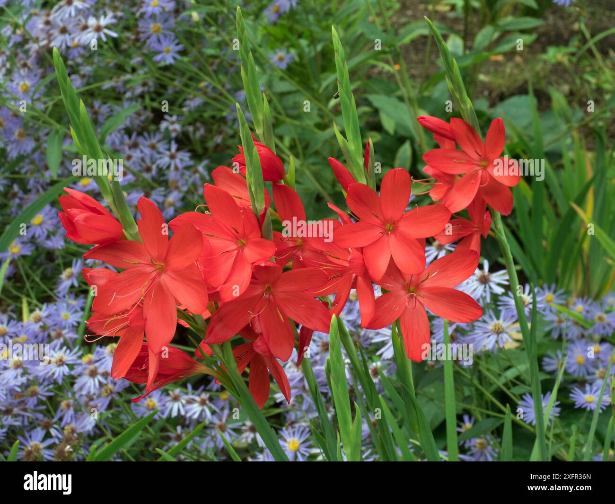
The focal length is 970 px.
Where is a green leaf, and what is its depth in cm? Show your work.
Location: (449, 402)
Endpoints: (444, 319), (453, 460)
Size in the image = sqrt((453 - 444)^2 + (460 - 319)^2) = 141 px
True size: about 7.7 cm
Distance from the camera = focal length * true size / size in the image = 970 * 7.7 / 141 = 53.0 cm
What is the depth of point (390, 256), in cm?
40.7
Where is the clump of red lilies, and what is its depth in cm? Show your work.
Location: (288, 264)
Endpoints: (94, 307), (509, 209)
Size in the image = sqrt((509 - 94)^2 + (307 - 209)^2) = 426 px
True size: about 17.9 cm
Distance from the camera = focal length * true size / size in the image = 970 * 17.9 / 426 = 40.8 cm
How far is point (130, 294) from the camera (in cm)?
39.5
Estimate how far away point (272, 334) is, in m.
0.405
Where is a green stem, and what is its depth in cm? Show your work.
Location: (525, 334)
Endpoints: (492, 208), (545, 460)
Size in the image = sqrt((545 - 492)^2 + (460 - 208)^2) = 258 px
True size: about 12.4 cm
Distance from the camera = focal length * true size / size in the image = 970 * 12.4 / 258 = 46.6 cm
